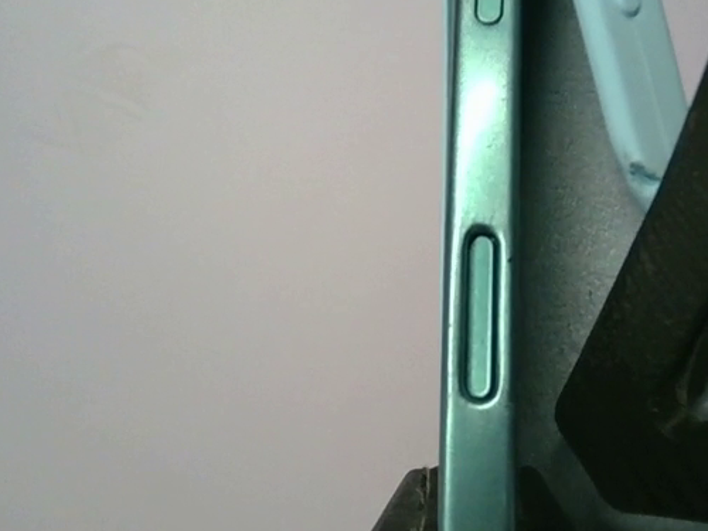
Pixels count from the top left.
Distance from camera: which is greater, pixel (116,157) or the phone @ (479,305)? Pixel (116,157).
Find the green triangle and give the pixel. Green triangle not found.
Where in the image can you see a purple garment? Purple garment not visible.
